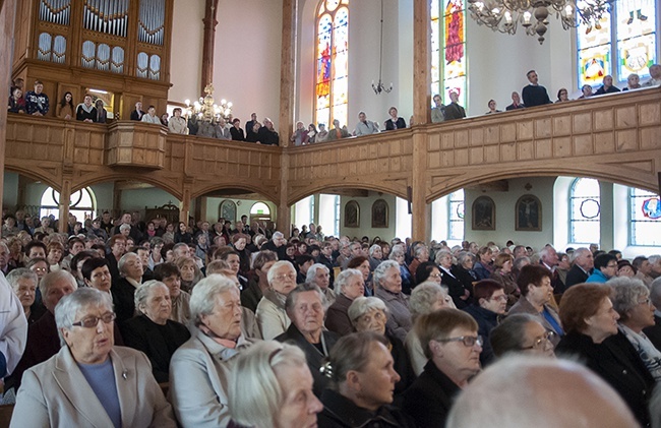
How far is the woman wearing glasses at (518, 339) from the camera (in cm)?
272.3
